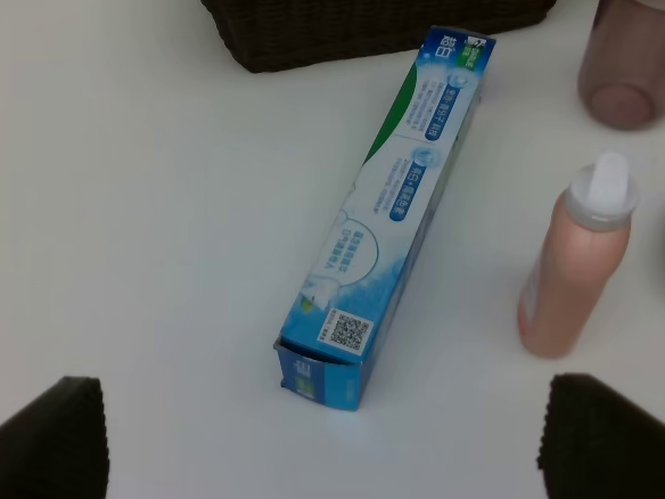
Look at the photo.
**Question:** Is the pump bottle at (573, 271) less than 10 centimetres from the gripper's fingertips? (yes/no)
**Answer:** No.

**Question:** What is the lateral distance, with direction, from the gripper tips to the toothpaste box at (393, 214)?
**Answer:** Looks like 4.1 centimetres right.

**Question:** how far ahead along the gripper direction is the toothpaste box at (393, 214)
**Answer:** Still 22.3 centimetres.

